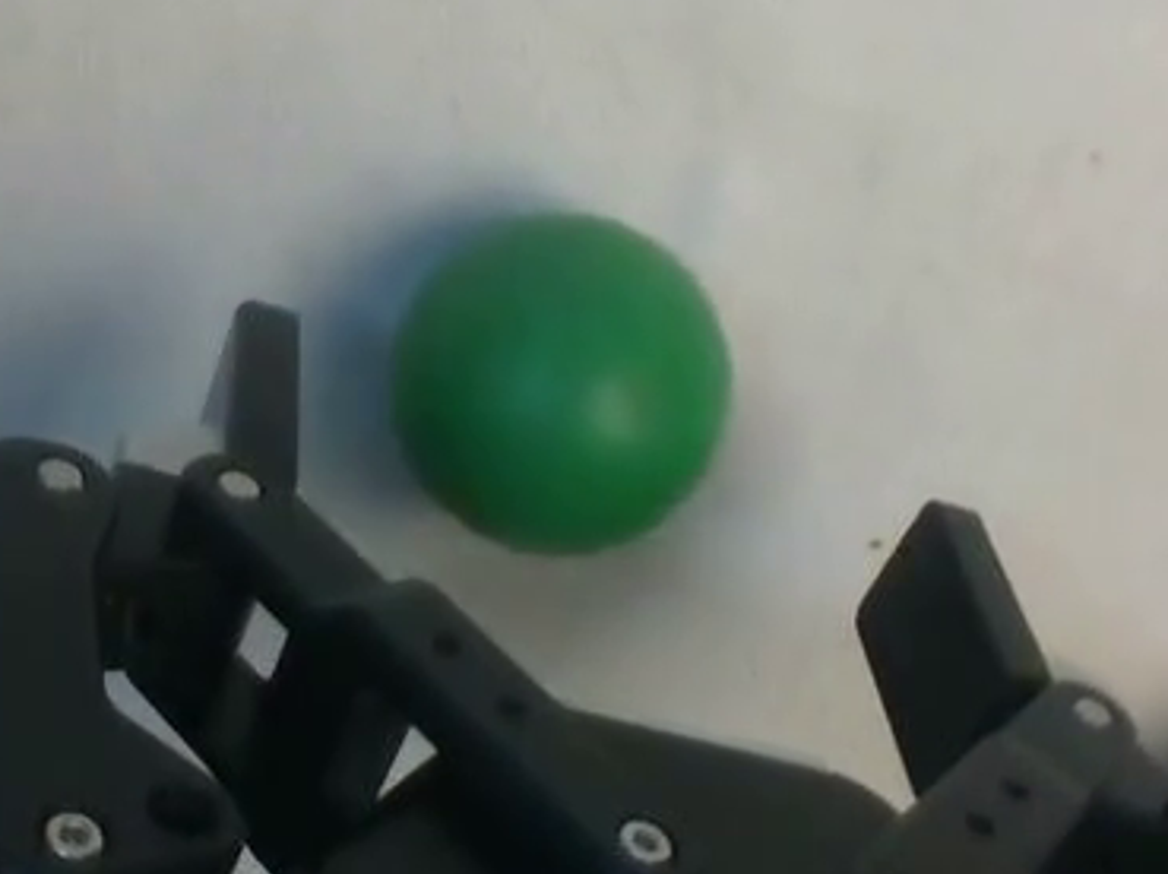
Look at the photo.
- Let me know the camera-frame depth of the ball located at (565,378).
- About 9.4 in.
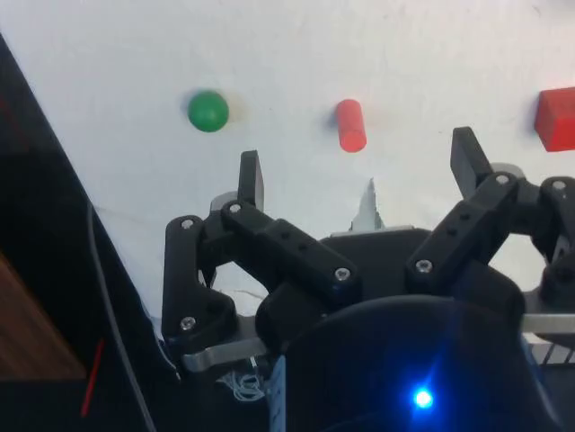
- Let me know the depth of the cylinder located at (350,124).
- About 22.7 in.
